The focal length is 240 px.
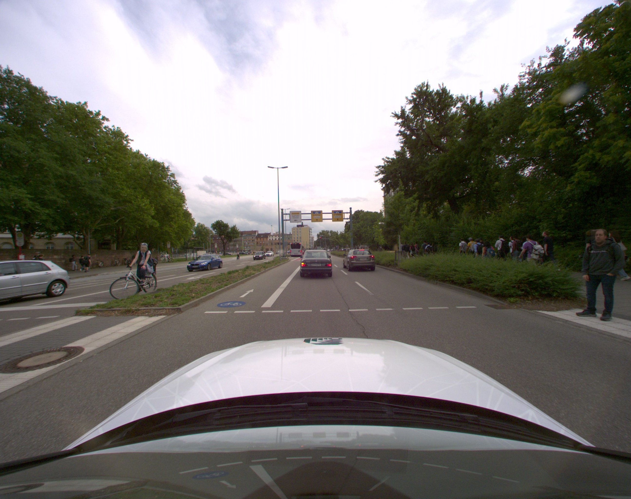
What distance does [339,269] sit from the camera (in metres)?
17.0

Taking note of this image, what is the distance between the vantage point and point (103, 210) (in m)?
23.7

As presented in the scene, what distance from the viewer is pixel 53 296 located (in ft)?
30.2

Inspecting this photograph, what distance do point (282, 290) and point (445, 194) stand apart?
22556 mm

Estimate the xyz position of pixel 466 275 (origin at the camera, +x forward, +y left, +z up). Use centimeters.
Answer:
(769, -477, -88)

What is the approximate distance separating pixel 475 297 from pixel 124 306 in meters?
9.45

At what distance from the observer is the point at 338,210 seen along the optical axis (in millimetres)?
36965

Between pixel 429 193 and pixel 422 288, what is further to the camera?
pixel 429 193

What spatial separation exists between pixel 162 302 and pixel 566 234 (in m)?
17.5

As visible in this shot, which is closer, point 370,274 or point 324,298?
point 324,298

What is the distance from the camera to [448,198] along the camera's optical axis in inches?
1007

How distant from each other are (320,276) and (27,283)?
10896mm

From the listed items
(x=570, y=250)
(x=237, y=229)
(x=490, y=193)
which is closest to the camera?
(x=570, y=250)

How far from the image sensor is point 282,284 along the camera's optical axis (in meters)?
9.86

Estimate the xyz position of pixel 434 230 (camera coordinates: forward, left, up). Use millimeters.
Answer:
(24939, -12128, 1851)

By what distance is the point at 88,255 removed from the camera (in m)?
22.3

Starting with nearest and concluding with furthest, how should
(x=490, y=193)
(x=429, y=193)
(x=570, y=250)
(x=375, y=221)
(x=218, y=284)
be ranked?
(x=218, y=284)
(x=570, y=250)
(x=490, y=193)
(x=429, y=193)
(x=375, y=221)

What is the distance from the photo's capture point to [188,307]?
19.7 feet

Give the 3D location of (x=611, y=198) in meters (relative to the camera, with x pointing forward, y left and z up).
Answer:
(10.29, -12.71, 2.13)

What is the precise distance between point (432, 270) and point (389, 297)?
3839mm

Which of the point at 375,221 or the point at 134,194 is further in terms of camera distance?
the point at 375,221

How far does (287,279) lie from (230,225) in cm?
6812

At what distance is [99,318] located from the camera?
5195 millimetres
